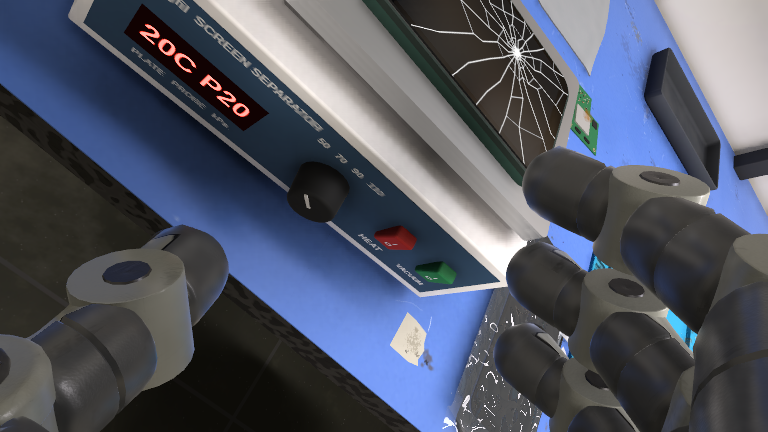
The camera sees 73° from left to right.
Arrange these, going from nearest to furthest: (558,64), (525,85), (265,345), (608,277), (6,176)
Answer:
(608,277), (525,85), (558,64), (6,176), (265,345)

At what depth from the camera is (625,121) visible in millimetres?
567

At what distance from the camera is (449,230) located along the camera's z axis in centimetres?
22.6

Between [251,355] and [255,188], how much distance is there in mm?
858

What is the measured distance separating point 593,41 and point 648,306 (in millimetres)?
496

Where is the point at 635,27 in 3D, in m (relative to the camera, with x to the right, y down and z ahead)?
(0.315, -0.236, 0.649)

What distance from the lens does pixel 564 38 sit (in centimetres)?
50.6

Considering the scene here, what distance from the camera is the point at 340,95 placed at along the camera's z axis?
0.20 metres

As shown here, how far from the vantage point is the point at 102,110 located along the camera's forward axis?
210mm

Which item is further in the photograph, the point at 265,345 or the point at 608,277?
the point at 265,345

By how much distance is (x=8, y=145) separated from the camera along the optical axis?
2.733ft

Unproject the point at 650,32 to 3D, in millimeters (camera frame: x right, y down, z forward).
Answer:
(351, -242, 683)

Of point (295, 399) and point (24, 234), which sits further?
point (295, 399)

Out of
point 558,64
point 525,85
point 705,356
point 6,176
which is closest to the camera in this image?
point 705,356

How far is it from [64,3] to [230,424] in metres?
0.92

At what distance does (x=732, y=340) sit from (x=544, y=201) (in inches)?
2.78

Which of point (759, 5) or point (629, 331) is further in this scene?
point (759, 5)

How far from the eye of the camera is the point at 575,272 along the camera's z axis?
0.14 m

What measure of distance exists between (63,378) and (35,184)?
91.0 centimetres

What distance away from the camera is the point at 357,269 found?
28.0 cm

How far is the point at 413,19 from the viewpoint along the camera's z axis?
0.19 meters

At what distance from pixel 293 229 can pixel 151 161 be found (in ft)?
0.24

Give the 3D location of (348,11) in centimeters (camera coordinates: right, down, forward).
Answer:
(-1.2, -7.1, 18.1)
